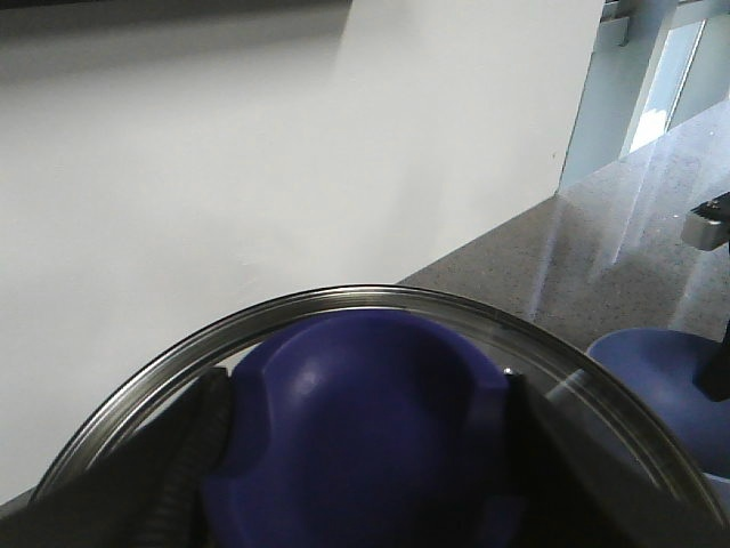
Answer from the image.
[INFO] the spot at pixel (540, 179) distance to camera (meters): 0.724
[INFO] the spot at pixel (428, 37) z-depth (meters): 0.457
[INFO] camera depth of the spot at pixel (138, 392) (meters): 0.166
[INFO] further back: the spot at pixel (202, 370) or the spot at pixel (419, 75): spot at pixel (419, 75)
